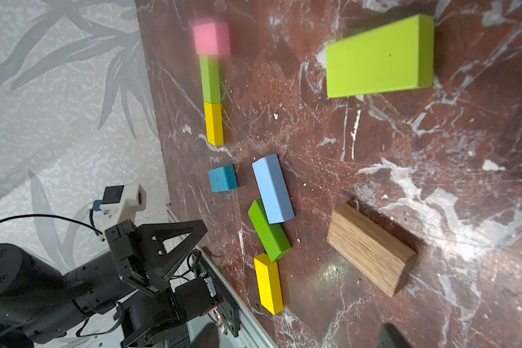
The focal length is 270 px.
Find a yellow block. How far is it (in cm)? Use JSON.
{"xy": [267, 273], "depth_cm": 30.3}
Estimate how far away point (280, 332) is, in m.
0.343
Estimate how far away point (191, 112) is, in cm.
42.2
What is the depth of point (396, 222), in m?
0.171
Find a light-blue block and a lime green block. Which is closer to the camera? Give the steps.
Light-blue block: at (267, 170), depth ≈ 25.2 cm
Lime green block: at (383, 60), depth ≈ 13.7 cm
Compare the depths: 13.7 < 25.2
Closer to the camera: lime green block
